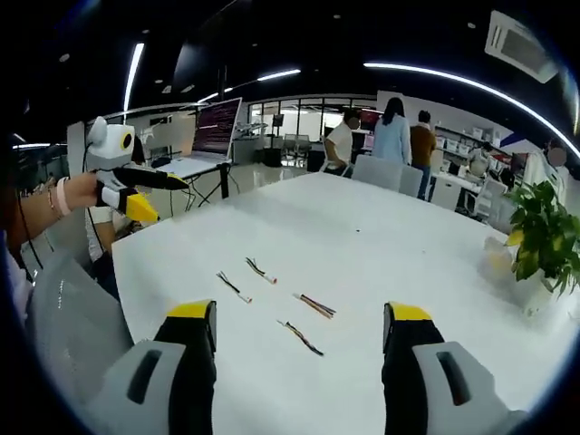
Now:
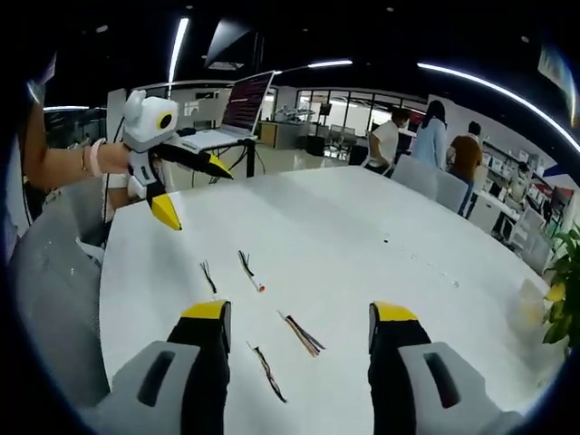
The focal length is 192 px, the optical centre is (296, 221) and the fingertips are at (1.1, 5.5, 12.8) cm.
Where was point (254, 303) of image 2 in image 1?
[271, 292]
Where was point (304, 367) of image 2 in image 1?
[326, 327]
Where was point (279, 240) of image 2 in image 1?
[274, 244]
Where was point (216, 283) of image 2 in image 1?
[235, 285]
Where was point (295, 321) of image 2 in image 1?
[308, 297]
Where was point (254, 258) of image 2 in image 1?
[259, 261]
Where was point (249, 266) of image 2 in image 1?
[258, 267]
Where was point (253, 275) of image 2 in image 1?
[264, 273]
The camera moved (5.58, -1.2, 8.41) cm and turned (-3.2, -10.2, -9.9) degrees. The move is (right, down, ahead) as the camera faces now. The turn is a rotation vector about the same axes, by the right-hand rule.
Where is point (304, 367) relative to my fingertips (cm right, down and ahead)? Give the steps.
Match in image 1: (326, 327)
Lens distortion: too large to triangulate
Estimated depth ≈ 17.8 cm
Right of the camera ≈ 0.9 cm
Down from the camera ≈ 17.2 cm
From the fingertips = (right, down, depth) − fingertips = (0.9, 17.2, 17.8) − (1.1, 5.5, 12.8) = (-0.2, 11.7, 5.0) cm
Between the fingers? no
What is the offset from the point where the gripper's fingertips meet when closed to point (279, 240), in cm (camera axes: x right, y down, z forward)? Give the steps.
Match in image 1: (274, 244)
Lens distortion: small
Corrected for the turn = (274, 244) rotated by (3.2, 10.2, 9.9) degrees = (305, 232)
Disparity in x = 305 − 279 = 26 px
Pixels from centre = 305 − 296 = 9 px
Depth = (focal length × move right − pixels from centre × move ahead) ÷ disparity = (192 × 5.58 − 9 × 8.41) ÷ 26 = (1071.36 − 75.69) ÷ 26 = 995.67 ÷ 26 = 38.3 cm
Right of the camera ≈ -3.5 cm
Down from the camera ≈ 3.9 cm
From the fingertips = (right, down, depth) − fingertips = (-3.5, 3.9, 38.3) − (1.1, 5.5, 12.8) = (-4.6, -1.6, 25.5) cm
Between the fingers? no
